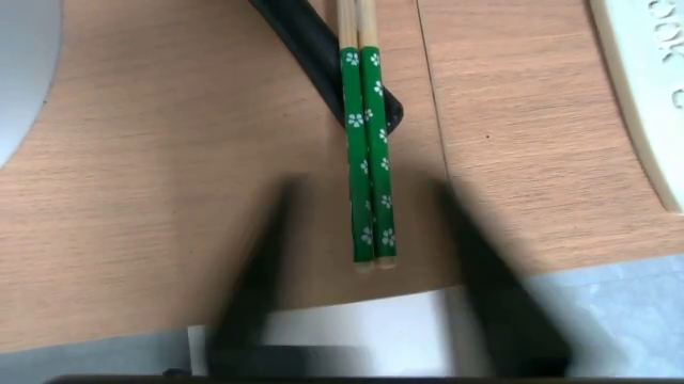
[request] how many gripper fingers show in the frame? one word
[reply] Two
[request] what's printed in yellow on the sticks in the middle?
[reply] The printed flowers are white, not yellow.
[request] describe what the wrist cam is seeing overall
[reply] A wood-grain surface seen from above, with a pair of green flower-patterned chopsticks lying across a black handle-like object. A rounded pale object is at the left edge and a white one with raised lettering is at the upper right. Two dark, blurry gripper fingers reach in from the bottom.
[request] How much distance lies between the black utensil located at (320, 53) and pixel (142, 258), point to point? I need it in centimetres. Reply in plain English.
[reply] The direct distance between the black utensil located at (320, 53) and pixel (142, 258) works out to 10.8 centimeters.
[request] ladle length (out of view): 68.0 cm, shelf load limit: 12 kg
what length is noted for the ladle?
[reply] The ladle's length is noted as 68.0 cm.
